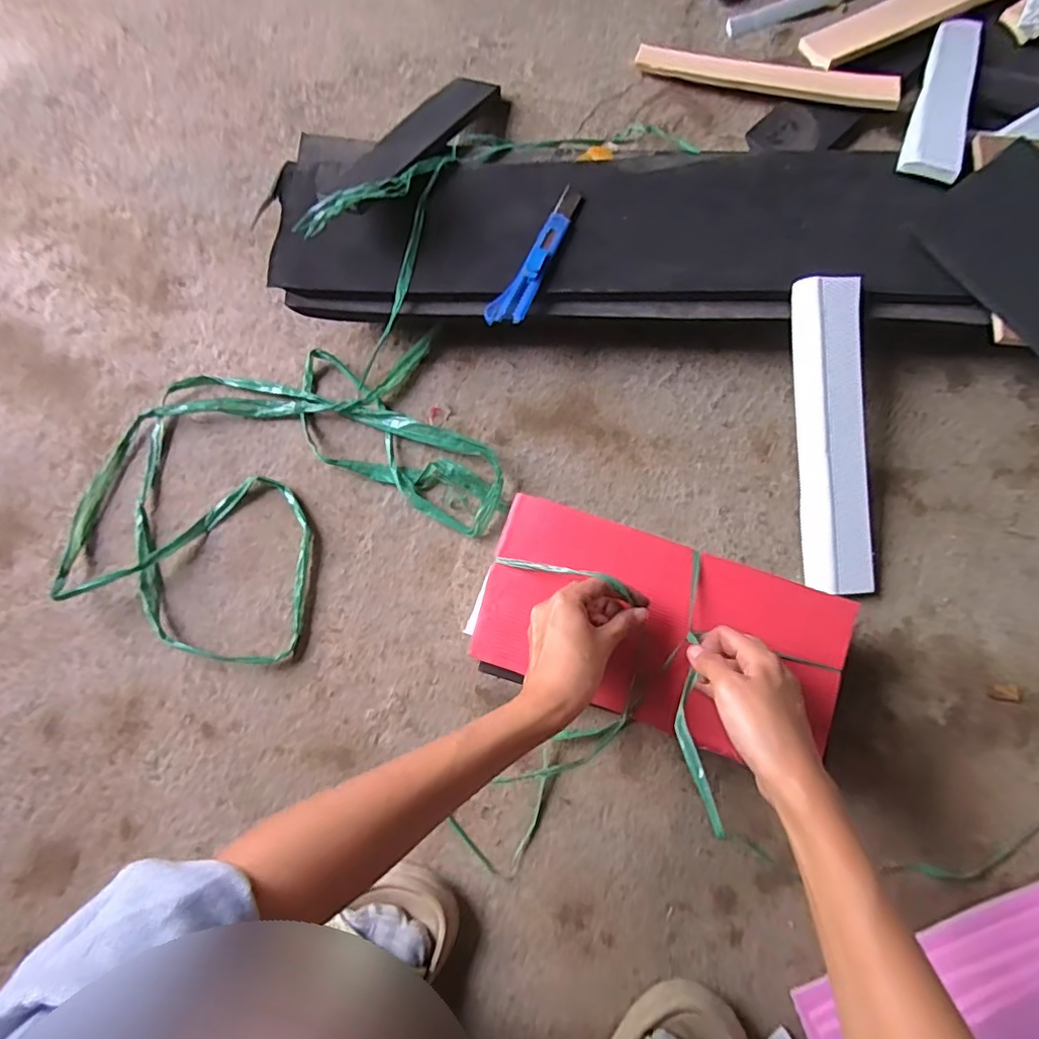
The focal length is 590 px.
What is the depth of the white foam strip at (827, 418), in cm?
54.7
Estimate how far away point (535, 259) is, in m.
0.557
